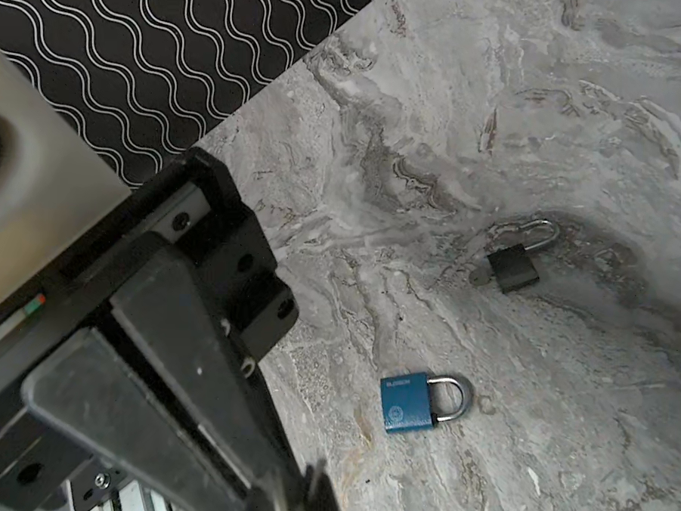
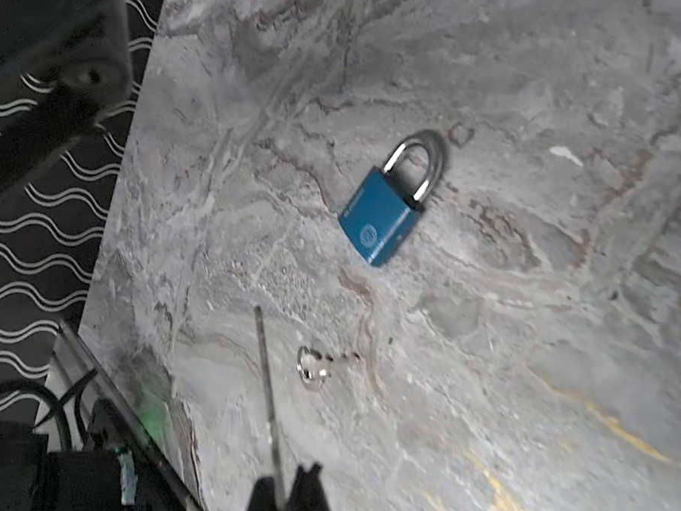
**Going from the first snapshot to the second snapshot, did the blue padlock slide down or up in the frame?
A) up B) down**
A

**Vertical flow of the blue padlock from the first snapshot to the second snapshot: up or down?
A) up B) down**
A

